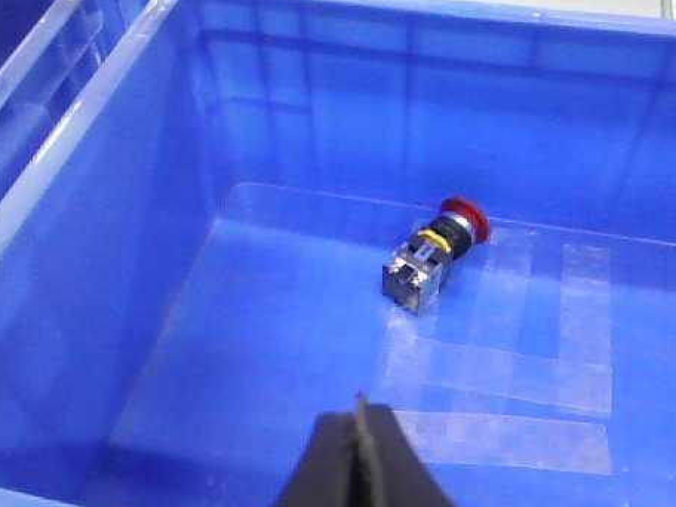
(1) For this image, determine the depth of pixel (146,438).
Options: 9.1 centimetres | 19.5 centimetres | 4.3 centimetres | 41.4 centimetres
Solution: 41.4 centimetres
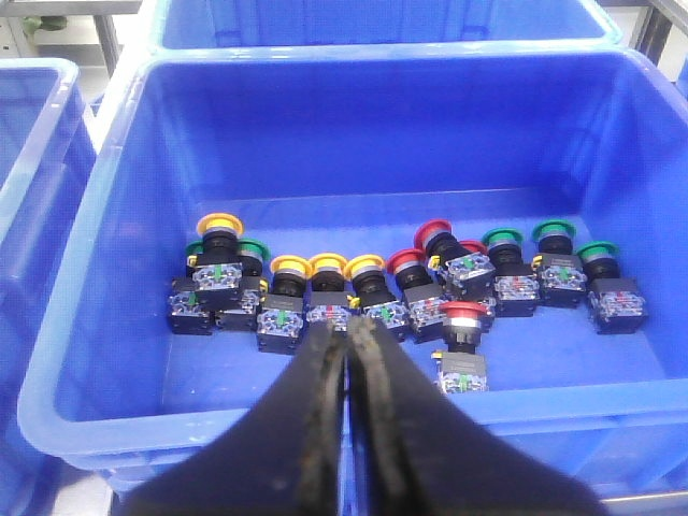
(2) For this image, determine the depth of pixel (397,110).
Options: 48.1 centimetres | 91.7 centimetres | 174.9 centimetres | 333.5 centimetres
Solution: 48.1 centimetres
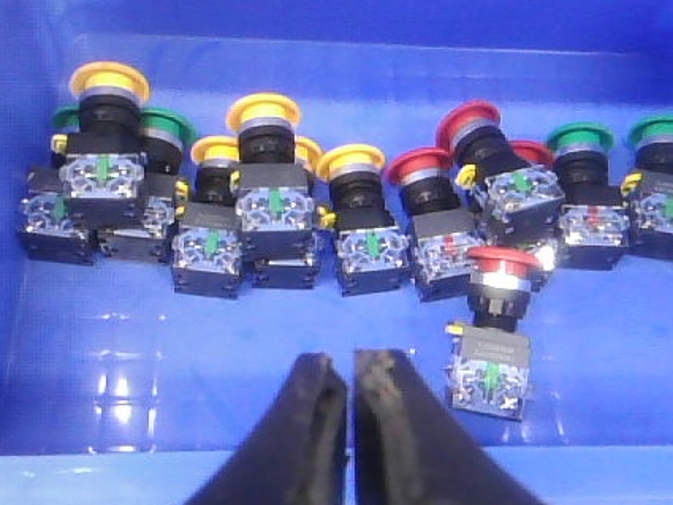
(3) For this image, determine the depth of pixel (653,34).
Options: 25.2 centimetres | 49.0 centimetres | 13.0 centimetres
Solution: 49.0 centimetres
